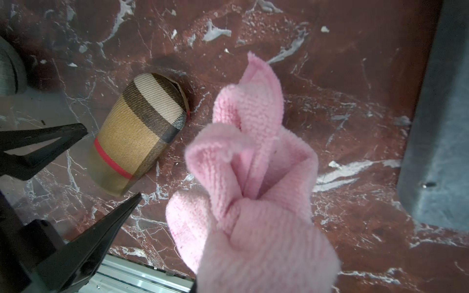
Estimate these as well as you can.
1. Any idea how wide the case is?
Probably around 5.8 cm.
